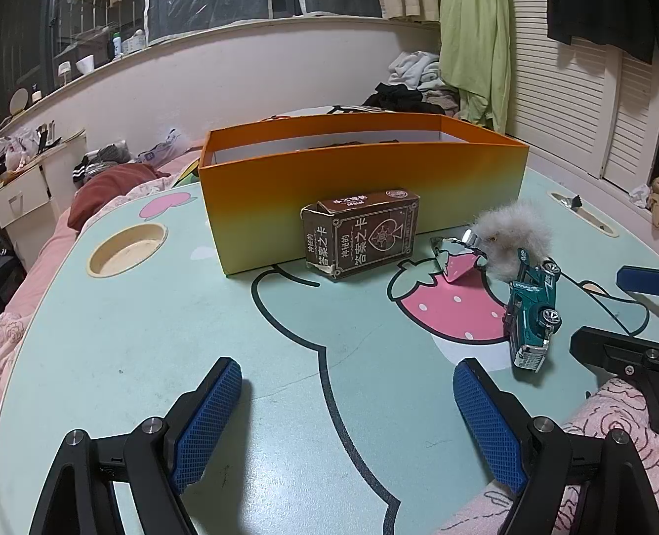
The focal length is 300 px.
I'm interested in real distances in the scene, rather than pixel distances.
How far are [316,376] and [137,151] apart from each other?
144.1 centimetres

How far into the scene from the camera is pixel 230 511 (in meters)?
0.074

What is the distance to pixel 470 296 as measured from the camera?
15.3 cm

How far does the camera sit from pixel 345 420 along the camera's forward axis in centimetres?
10.3

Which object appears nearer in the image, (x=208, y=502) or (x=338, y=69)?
(x=208, y=502)

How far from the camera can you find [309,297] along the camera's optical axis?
0.157m

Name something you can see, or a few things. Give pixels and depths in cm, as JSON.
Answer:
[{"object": "grey fluffy ball", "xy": [515, 237], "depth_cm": 13.9}, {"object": "brown card pack", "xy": [362, 242], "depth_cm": 15.9}, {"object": "shiny wrapper", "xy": [451, 251], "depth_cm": 16.1}, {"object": "green toy car", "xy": [533, 311], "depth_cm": 10.8}, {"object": "orange box", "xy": [281, 176], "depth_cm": 14.5}]

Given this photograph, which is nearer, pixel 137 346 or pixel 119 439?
pixel 119 439

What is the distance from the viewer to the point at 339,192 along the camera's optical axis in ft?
0.523

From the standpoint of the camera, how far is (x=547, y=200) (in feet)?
0.894

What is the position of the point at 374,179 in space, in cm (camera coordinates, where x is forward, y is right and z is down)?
(16.2, 2.4, -4.8)

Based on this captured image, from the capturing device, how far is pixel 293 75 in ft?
3.740

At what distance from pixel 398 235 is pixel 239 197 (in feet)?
0.288

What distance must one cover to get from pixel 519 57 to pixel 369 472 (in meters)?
1.267

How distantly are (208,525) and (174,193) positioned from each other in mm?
300

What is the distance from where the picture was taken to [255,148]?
0.244 m

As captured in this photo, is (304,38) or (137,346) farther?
(304,38)

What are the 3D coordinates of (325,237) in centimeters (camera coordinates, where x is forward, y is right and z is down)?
(15.3, -0.2, -1.5)
